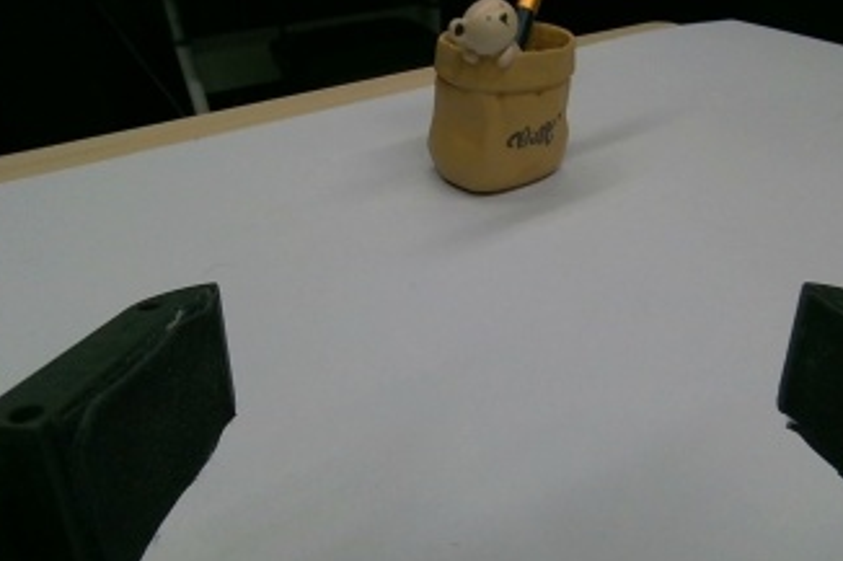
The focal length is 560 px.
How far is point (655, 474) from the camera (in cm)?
18.6
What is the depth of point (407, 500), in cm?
17.8
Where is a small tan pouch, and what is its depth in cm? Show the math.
Pixel: (500, 107)
Edge pixels: (434, 103), (563, 111)
Size in pixels = √((563 − 434)² + (111 − 103)²) = 129 px
Real size ≈ 7.3 cm
Distance from the camera = focal length × real size / size in pixels = 560 × 7.3 / 129 = 31.7 cm
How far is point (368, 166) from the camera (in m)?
0.357
